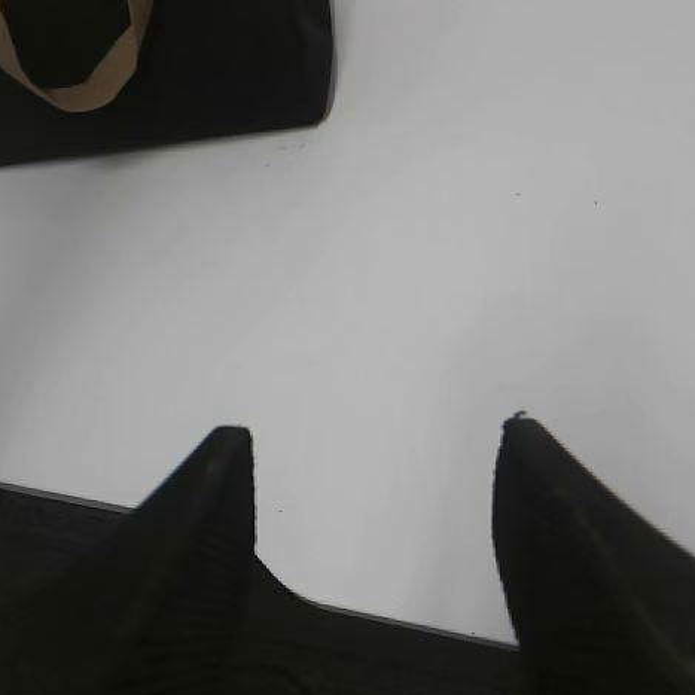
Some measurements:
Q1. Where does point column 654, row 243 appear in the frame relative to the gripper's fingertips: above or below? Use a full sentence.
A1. Point column 654, row 243 appears above the gripper's fingertips in the frame.

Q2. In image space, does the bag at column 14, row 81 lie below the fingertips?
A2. No.

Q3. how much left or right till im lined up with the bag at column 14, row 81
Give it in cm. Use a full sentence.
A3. To line the gripper up with the bag at column 14, row 81, it needs to move 20.1 centimeters left.

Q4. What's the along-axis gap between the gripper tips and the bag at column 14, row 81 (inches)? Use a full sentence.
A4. The fingertips would come level with the bag at column 14, row 81 after a forward move of 13.8 inches.

